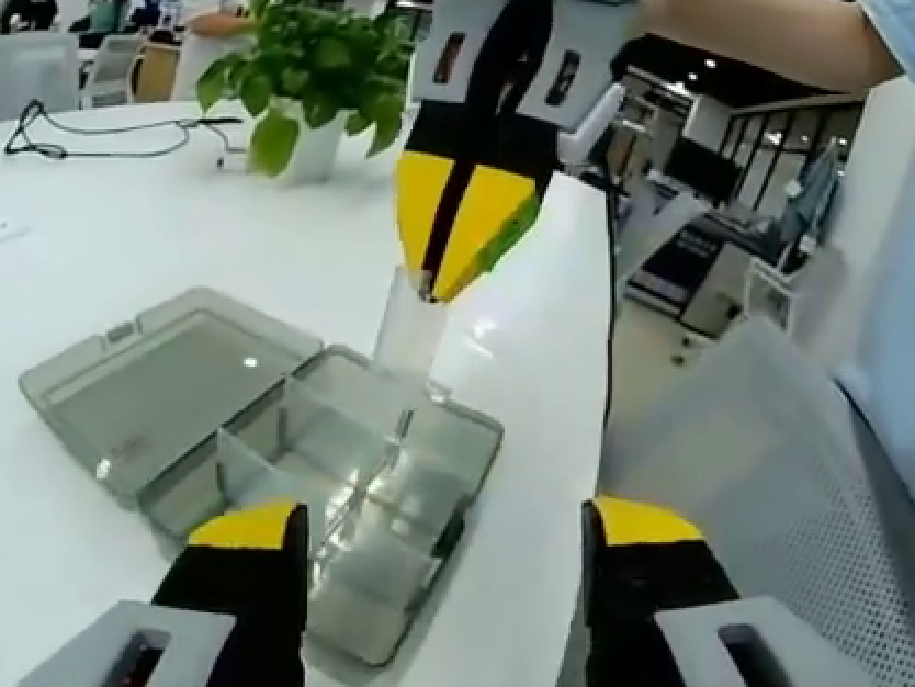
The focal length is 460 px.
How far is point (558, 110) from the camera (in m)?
0.141
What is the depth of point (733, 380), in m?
0.276
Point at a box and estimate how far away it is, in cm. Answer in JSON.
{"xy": [156, 396], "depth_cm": 21.4}
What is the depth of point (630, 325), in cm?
260.1
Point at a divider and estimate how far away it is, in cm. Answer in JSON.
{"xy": [411, 334], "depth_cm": 15.6}
